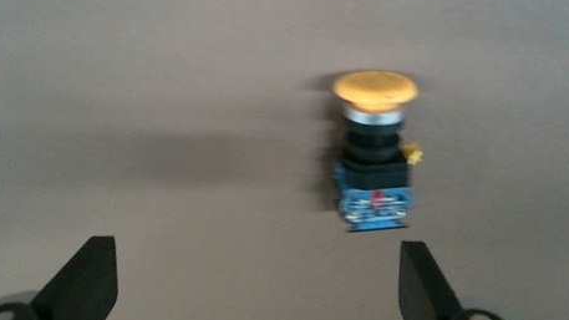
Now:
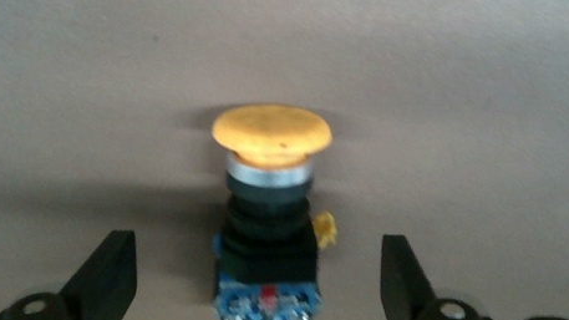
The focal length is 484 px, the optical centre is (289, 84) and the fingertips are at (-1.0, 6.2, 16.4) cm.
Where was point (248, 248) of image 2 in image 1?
[361, 166]
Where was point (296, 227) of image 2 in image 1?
[393, 151]
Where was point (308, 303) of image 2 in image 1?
[403, 201]
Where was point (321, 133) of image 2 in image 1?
[409, 88]
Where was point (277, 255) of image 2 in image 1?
[381, 170]
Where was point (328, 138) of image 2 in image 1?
[413, 91]
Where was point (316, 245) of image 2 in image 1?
[406, 163]
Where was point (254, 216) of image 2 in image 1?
[364, 144]
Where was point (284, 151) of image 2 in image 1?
[386, 101]
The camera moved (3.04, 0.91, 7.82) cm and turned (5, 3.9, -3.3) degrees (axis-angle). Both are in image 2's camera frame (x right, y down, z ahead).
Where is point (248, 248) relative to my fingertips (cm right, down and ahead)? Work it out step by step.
Match in image 1: (361, 166)
Lens distortion: small
Corrected for the turn = (361, 166) rotated by (-5, -3.9, 3.3) degrees = (323, 213)
Parallax in x = 323 - 248 = 75 px
Pixels from centre = 323 - 289 = 34 px
Depth = (focal length × move right - pixels from centre × move ahead) / parallax = (484 × 3.04 - 34 × 7.82) / 75 = (1471.36 - 265.88) / 75 = 1205.48 / 75 = 16.1 cm
Right of the camera = (x - centre x) × depth / focal length = (248 - 289) × 16.1 / 484 = -1.4 cm
Down from the camera = (y - centre y) × depth / focal length = (248 - 84) × 16.1 / 484 = 5.5 cm
From the fingertips = (right, down, depth) - fingertips = (-1.4, 5.5, 16.1) - (-1.0, 6.2, 16.4) = (-0.4, -0.7, -0.3) cm
Would the fingertips close on that exact spot? yes
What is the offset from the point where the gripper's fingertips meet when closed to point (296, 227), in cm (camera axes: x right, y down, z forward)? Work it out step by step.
Match in image 1: (393, 151)
Lens distortion: small
Corrected for the turn = (393, 151) rotated by (-5, -3.9, 3.3) degrees = (355, 199)
Parallax in x = 355 - 296 = 59 px
Pixels from centre = 355 - 289 = 66 px
Depth = (focal length × move right - pixels from centre × move ahead) / parallax = (484 × 3.04 - 66 × 7.82) / 59 = (1471.36 - 516.12) / 59 = 955.24 / 59 = 16.2 cm
Right of the camera = (x - centre x) × depth / focal length = (296 - 289) × 16.2 / 484 = 0.2 cm
Down from the camera = (y - centre y) × depth / focal length = (227 - 84) × 16.2 / 484 = 4.8 cm
From the fingertips = (right, down, depth) - fingertips = (0.2, 4.8, 16.2) - (-1.0, 6.2, 16.4) = (1.2, -1.4, -0.2) cm
Would the fingertips close on that exact spot? maybe
